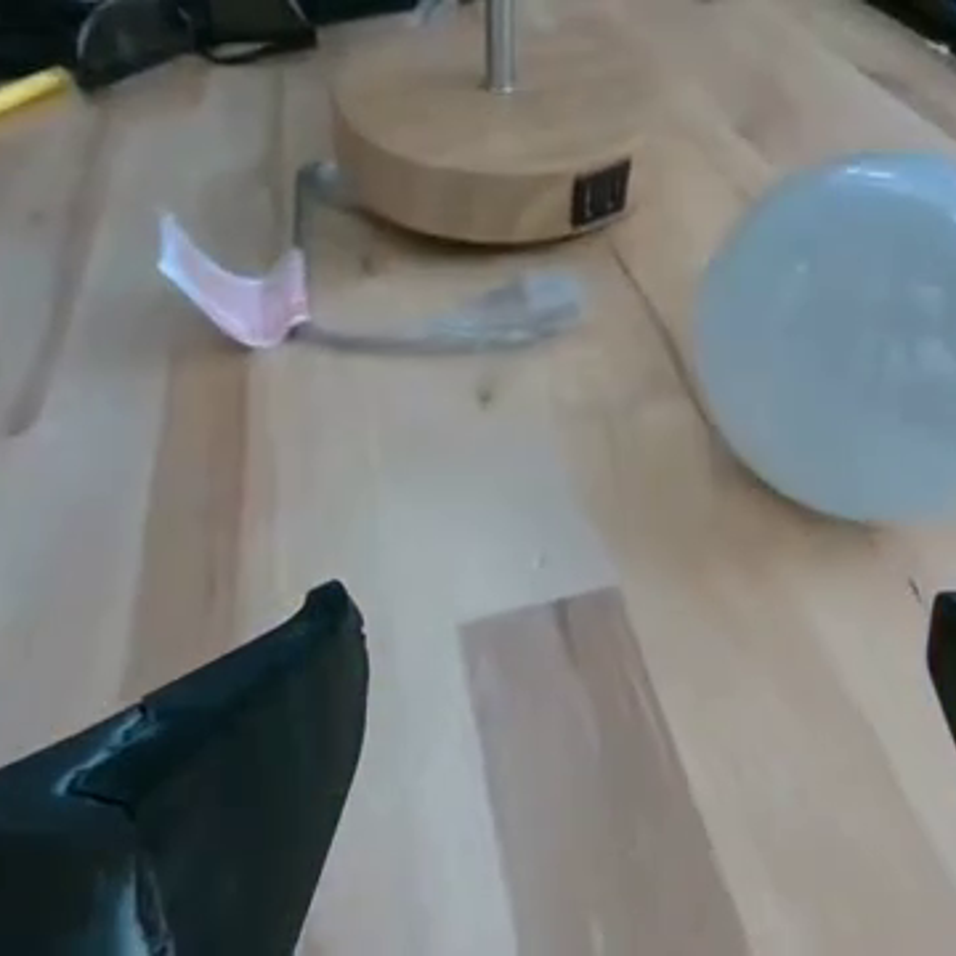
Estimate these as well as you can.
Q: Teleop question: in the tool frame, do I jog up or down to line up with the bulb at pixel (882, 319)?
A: Up.
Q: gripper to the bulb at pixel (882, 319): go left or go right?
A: Right.
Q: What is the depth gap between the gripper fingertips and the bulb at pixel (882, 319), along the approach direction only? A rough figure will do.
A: Roughly 0.11 meters.
